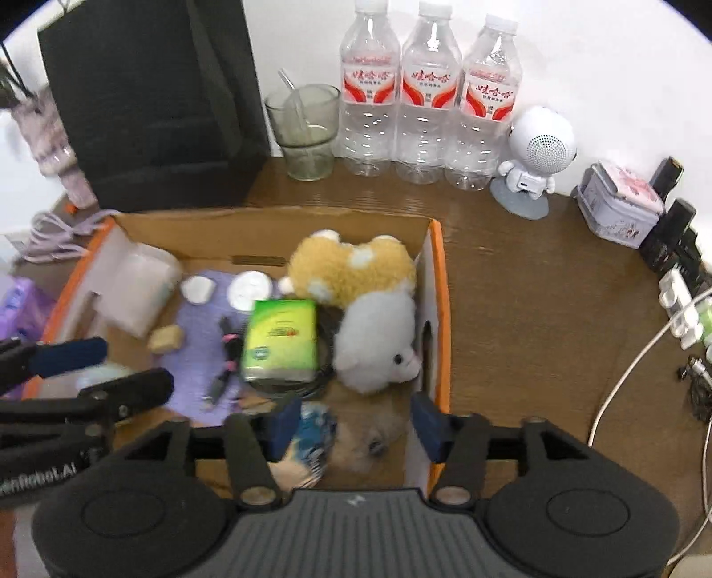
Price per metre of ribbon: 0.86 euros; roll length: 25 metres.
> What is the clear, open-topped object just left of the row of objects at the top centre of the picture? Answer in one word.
Glass
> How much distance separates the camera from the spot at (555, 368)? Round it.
26 cm
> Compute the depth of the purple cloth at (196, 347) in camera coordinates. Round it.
26 cm
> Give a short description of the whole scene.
A black robotic gripper reaches over a brown table that holds an open box of assorted items, including plush toys and a green packet. Behind the box are a black bag, a drinking glass and other items against a white wall. Cables and small objects lie along the right side of the table.
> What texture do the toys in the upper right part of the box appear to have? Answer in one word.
Fluffy
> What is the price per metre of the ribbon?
0.86 euros per metre
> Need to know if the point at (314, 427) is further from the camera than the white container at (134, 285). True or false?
False
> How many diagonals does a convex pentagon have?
A convex pentagon has five diagonals.
